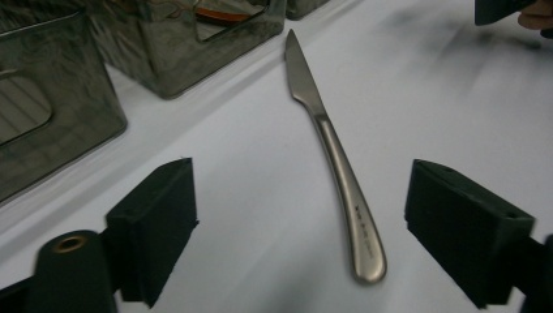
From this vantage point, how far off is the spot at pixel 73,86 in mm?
Approximately 146 millimeters.
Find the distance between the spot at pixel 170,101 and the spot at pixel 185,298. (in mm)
Approximately 138 millimeters.
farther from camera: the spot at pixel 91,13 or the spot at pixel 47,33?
The spot at pixel 91,13.
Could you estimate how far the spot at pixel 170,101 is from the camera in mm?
Approximately 209 millimeters.
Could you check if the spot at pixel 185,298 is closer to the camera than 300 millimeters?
Yes.
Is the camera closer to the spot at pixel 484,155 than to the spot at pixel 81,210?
No.
